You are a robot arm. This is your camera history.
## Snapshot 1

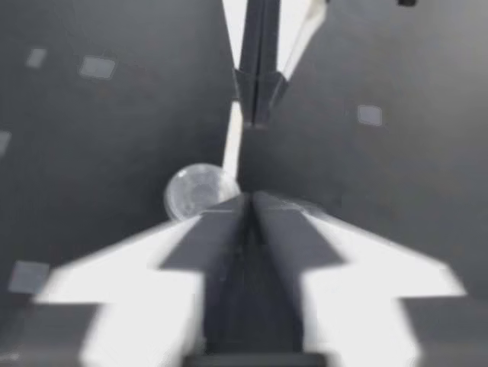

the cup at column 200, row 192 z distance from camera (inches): 12.0
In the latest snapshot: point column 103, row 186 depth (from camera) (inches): 12.6
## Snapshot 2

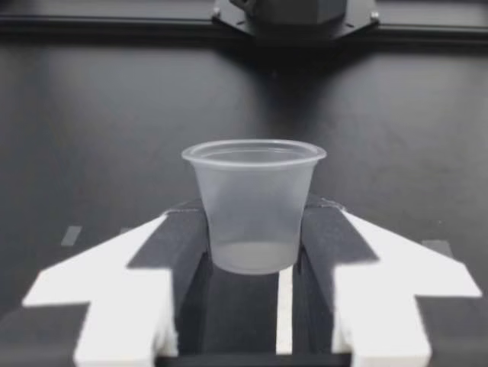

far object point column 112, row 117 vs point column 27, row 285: point column 112, row 117
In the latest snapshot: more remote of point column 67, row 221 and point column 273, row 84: point column 273, row 84
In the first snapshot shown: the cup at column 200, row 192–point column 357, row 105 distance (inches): 6.2
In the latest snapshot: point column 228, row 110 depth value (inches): 18.7
